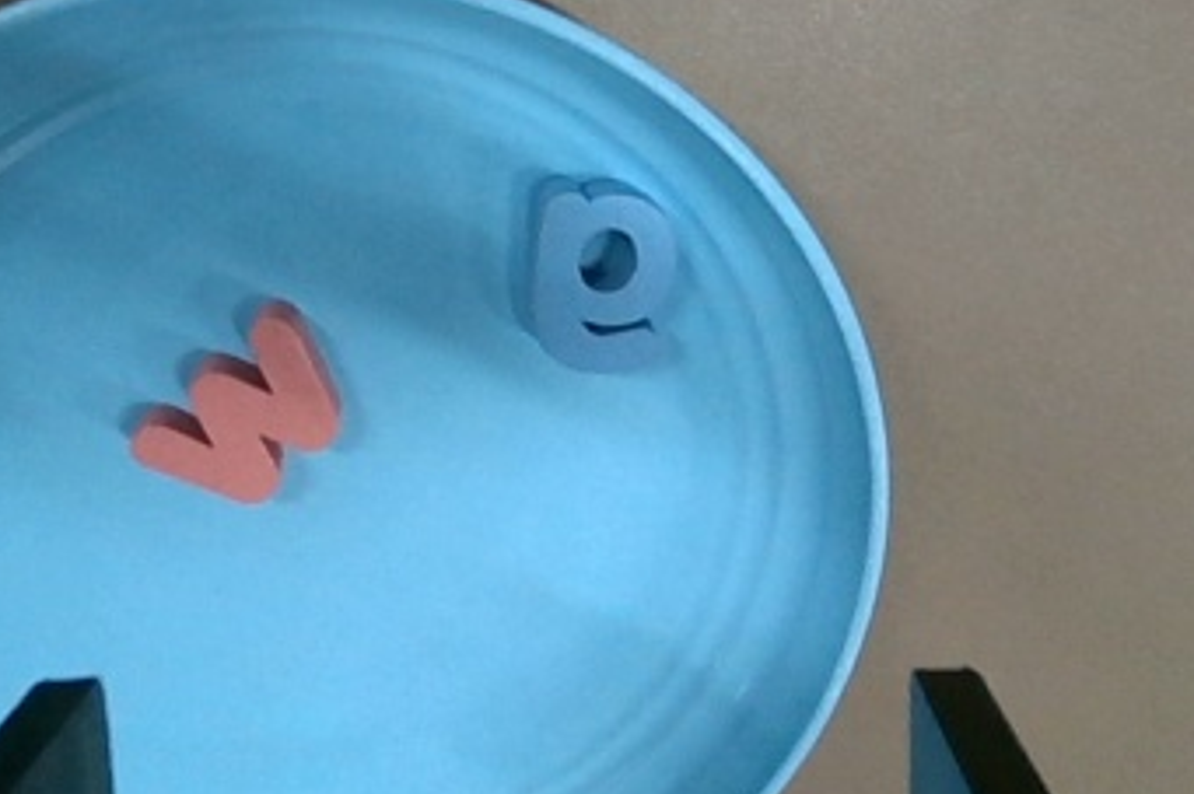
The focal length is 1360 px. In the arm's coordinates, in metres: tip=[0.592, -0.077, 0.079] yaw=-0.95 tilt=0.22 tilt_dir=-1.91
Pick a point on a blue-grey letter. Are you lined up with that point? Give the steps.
Blue-grey letter: at (600, 267)
Where the gripper would land: (480, 410)
Gap right in the picture ≈ 0.021 m
Gap up in the picture ≈ 0.027 m
Picture right, in the arm's axes = (cos(yaw), sin(yaw)) = (cos(-0.95), sin(-0.95)) = (0.582, -0.813)
Picture up, in the arm's axes = (-sin(yaw), cos(yaw)) = (0.813, 0.582)
Move = gap right · picture right + gap up · picture up = 0.021 · (0.582, -0.813) + 0.027 · (0.813, 0.582) = (0.034, -0.001) m
New position = tip + move = (0.592, -0.077) + (0.034, -0.001) = (0.626, -0.078) m
Distance to move = √(0.034² + (-0.001)²) = 0.034 m
Lined up (within 0.02 m)? 0.034 ≥ 0.02, so no
